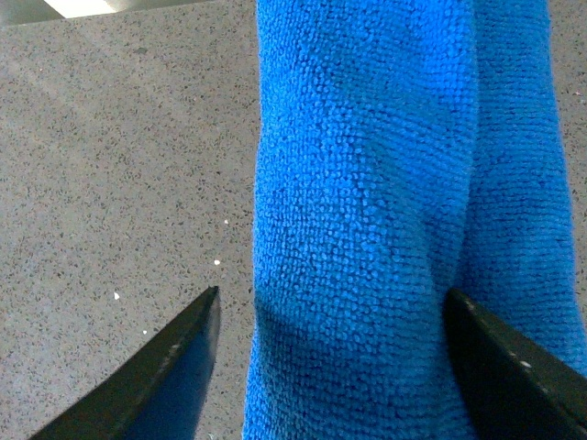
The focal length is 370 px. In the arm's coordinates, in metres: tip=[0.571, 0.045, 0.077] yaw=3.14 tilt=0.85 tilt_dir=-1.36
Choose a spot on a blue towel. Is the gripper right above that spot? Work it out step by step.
Blue towel: pixel (413, 173)
Where the gripper would land: (325, 302)
Error right in the picture ≈ 0.024 m
Error up in the picture ≈ 0.029 m
Picture right, in the arm's axes = (cos(yaw), sin(yaw)) = (cos(3.14), sin(3.14)) = (-1.000, 0.002)
Picture up, in the arm's axes = (-sin(yaw), cos(yaw)) = (-0.002, -1.000)
Move = error right × picture right + error up × picture up = 0.024 × (-1.000, 0.002) + 0.029 × (-0.002, -1.000) = (-0.024, -0.029) m
Target = tip + move = (0.571, 0.045) + (-0.024, -0.029) = (0.547, 0.016) m
Length of the move = √((-0.024)² + (-0.029)²) = 0.038 m
Lined up (within 0.02 m)? 0.038 ≥ 0.02, so no
